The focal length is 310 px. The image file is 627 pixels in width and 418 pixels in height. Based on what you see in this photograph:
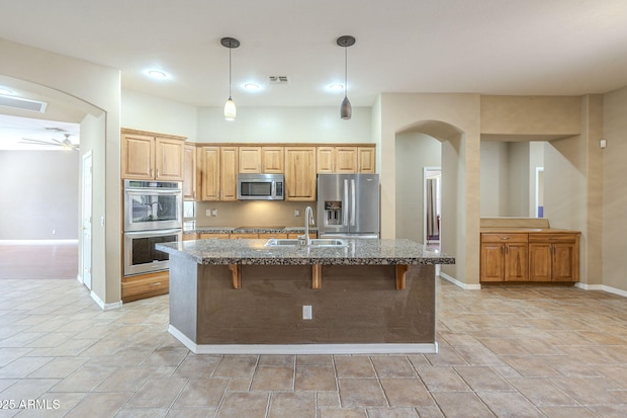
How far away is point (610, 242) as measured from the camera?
4667 millimetres

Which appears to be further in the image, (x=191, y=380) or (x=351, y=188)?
(x=351, y=188)

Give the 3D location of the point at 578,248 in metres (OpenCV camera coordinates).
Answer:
(4.17, 0.62, 4.90)

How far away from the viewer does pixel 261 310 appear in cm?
273

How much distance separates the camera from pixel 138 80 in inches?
170

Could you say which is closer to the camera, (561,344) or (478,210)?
(561,344)

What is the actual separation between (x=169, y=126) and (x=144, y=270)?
8.02ft

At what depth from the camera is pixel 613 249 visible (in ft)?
15.2

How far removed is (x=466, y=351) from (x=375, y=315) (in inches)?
34.4

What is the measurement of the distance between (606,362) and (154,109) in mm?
6225

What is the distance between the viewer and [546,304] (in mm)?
4097

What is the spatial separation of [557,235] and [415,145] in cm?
283

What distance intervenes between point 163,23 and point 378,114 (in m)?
3.17

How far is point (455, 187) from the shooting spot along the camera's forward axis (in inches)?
204

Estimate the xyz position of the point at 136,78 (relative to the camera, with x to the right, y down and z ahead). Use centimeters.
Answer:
(-245, -180, 424)

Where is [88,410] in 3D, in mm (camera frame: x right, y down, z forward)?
(-1422, 1272, 1945)

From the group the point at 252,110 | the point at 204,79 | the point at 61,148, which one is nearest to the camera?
the point at 204,79

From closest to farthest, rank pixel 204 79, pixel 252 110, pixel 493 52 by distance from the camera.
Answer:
pixel 493 52
pixel 204 79
pixel 252 110

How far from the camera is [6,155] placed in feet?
30.6

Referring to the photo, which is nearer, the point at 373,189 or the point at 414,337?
the point at 414,337

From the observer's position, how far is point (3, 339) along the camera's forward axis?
2938mm

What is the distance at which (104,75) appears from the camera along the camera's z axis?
12.4 ft

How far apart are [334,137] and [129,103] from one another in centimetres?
331
